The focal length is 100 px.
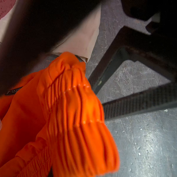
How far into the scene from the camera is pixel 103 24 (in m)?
0.321

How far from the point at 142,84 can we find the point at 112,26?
0.619ft

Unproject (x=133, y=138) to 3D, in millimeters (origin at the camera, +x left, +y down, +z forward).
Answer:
(-77, 84, 199)

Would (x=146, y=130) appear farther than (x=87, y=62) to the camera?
No

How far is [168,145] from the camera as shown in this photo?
202 millimetres

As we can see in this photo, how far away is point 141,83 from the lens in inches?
9.73

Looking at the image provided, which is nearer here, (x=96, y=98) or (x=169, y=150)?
(x=96, y=98)

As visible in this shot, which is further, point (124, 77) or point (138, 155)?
point (124, 77)

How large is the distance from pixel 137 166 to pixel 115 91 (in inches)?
4.94

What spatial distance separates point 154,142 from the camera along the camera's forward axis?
20.1 cm

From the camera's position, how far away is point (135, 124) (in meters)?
0.210

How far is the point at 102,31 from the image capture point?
12.22 inches

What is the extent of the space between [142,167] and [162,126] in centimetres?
7.7

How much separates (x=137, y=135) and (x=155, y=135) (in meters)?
0.030

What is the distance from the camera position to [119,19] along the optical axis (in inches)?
13.16

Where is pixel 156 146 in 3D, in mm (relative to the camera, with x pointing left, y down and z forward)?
(-112, 92, 199)

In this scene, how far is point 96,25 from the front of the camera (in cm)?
29.2
